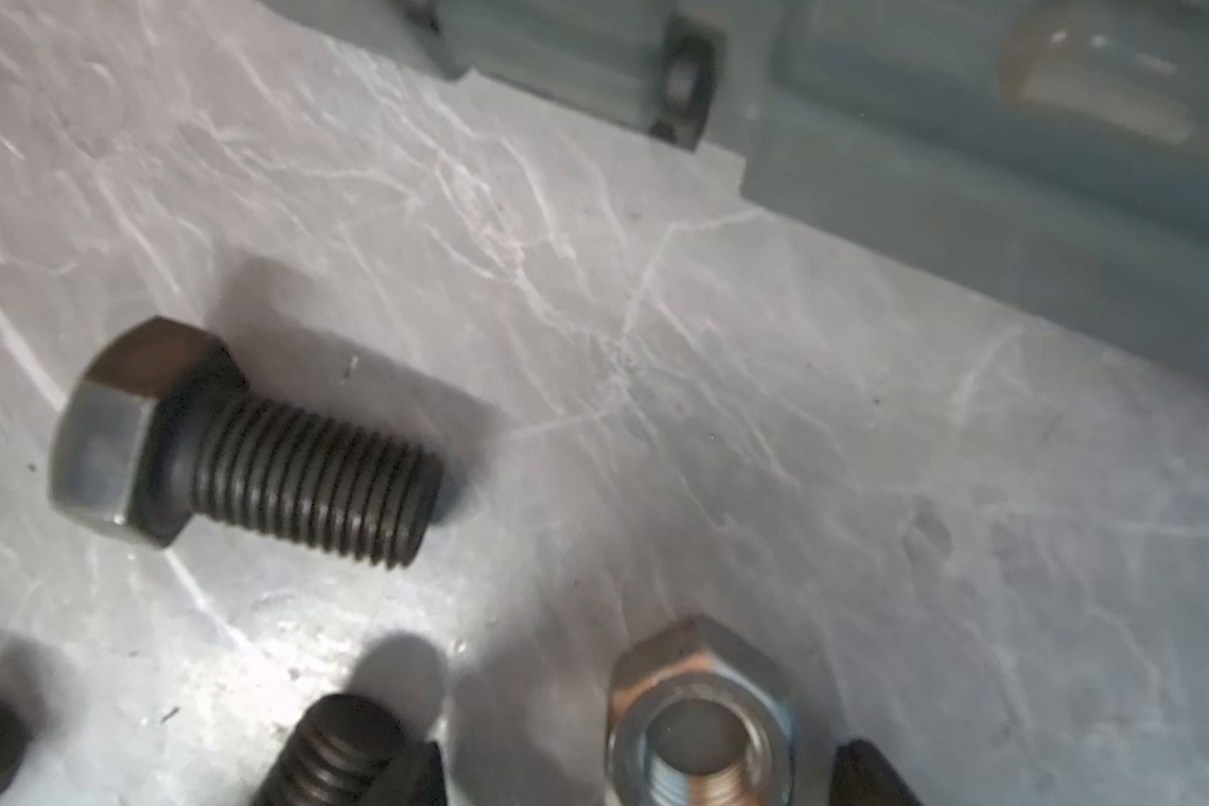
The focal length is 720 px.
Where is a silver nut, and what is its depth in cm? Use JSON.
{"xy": [698, 738], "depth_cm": 10.0}
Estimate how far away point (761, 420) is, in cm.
9.9
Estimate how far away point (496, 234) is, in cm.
10.0
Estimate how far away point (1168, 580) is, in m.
0.097
